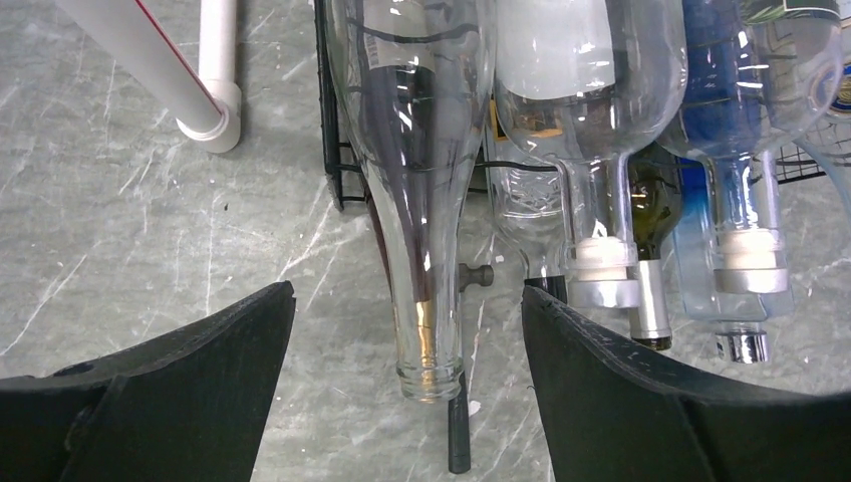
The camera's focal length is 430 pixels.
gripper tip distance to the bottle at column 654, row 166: 10.0 inches.
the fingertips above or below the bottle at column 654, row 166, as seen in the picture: Below.
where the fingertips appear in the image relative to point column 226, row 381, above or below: Above.
